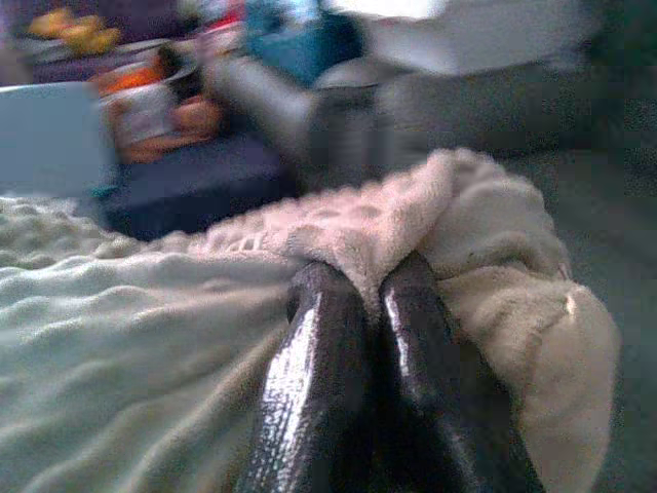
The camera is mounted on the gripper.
Find out if pixel <519, 31> is farther than 20 inches from the camera
Answer in JSON.
=> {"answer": true}
Pixel <13, 356> vs pixel <607, 52>: is the first one farther from the camera? Answer in JSON.
=> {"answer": false}
How far is pixel <242, 280> from me, looking through this camera in inches? Round it. Answer in JSON.
=> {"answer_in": 4}
How far away does pixel <51, 411> sit from the point where this was shot in inches? Round it. Answer in JSON.
=> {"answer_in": 3}
Estimate the camera's range to pixel <387, 115>. Give it in inches. Round it. Answer in JSON.
=> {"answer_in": 35}
